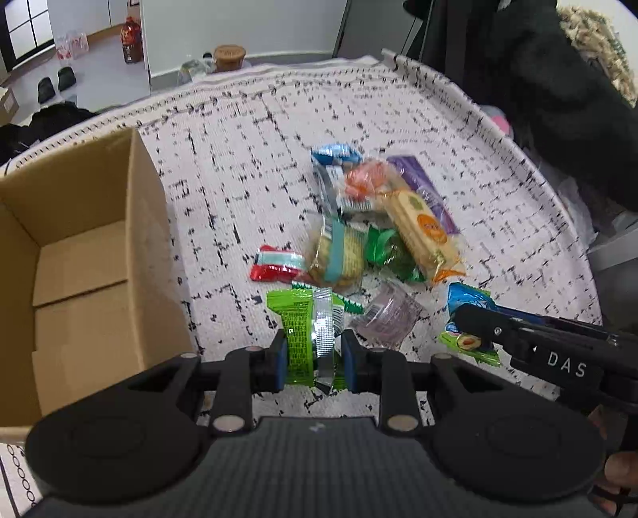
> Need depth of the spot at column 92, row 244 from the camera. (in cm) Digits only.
22
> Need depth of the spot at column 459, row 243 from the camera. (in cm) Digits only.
29
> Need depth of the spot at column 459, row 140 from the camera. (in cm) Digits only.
37
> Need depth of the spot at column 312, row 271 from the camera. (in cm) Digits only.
22
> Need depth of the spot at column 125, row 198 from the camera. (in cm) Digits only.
22
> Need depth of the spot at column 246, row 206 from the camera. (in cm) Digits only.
28
